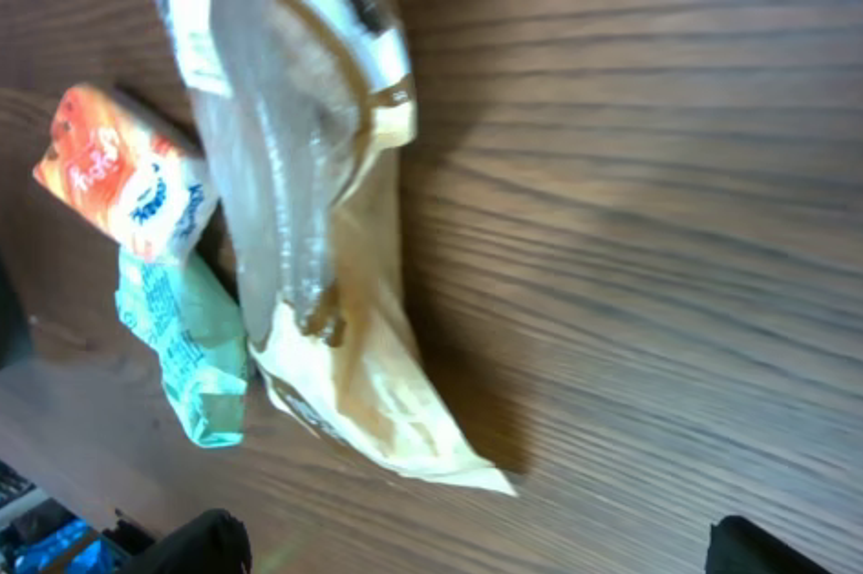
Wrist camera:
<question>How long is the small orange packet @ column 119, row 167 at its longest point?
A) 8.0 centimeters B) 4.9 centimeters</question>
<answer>A</answer>
